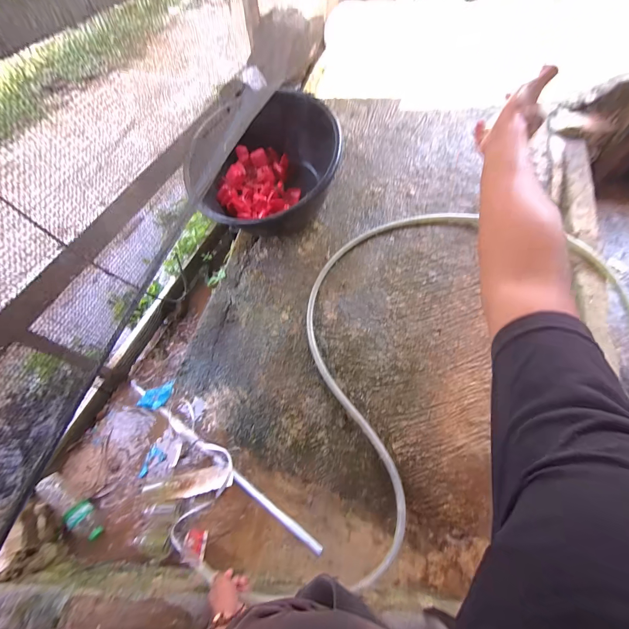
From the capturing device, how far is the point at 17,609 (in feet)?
1.978

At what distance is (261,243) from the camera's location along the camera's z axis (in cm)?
114.8

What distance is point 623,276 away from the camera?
1.036 metres

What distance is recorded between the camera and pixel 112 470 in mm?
889

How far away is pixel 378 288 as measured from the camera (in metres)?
0.991

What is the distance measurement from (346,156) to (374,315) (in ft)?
2.328

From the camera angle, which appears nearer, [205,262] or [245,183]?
[245,183]

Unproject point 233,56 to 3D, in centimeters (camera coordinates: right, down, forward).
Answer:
(-31.1, -99.4, 111.2)

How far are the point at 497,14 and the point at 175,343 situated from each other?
7.264 feet

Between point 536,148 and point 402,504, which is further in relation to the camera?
point 536,148

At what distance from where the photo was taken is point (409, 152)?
3.787ft

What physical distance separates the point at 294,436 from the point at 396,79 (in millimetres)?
1701

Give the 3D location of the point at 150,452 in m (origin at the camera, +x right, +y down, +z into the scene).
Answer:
(-0.522, 0.441, 0.921)

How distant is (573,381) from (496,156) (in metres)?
0.326

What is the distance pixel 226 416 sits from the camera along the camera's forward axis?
37.55 inches

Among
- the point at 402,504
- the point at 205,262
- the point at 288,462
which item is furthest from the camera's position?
the point at 205,262

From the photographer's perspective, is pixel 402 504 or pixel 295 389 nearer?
pixel 402 504

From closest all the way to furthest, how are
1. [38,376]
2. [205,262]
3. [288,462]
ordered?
[288,462] → [38,376] → [205,262]

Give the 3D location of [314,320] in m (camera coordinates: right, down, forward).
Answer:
(-0.001, 0.022, 0.993)

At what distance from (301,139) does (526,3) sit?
4.833 feet

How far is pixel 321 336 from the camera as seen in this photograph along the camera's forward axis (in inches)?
38.41

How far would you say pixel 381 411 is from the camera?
2.846 feet

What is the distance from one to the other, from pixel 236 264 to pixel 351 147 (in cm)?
69.1
